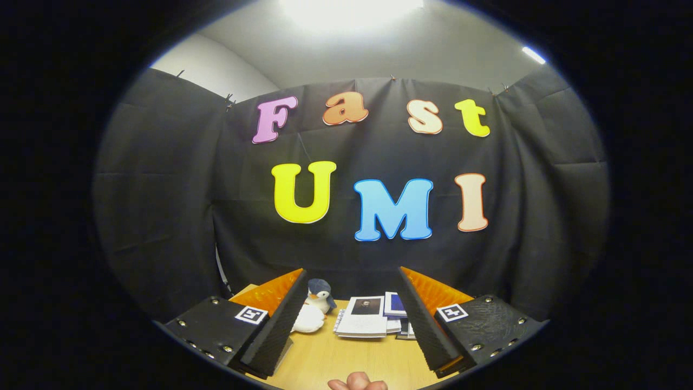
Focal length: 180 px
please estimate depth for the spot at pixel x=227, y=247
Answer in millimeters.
844 millimeters

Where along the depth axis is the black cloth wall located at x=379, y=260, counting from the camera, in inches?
29.4 inches

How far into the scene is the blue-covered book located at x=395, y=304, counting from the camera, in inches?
21.1 inches

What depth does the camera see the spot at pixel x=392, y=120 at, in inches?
30.9 inches

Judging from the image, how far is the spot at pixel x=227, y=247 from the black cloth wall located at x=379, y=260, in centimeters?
87.8 centimeters

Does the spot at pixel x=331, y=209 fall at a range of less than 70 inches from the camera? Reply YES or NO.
YES

